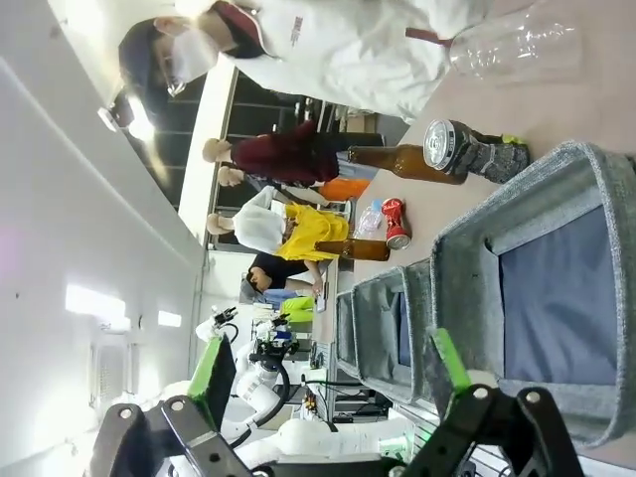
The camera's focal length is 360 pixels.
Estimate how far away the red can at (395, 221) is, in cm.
83.8
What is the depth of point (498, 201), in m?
0.32
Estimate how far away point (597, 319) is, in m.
0.25
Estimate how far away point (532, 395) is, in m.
0.08
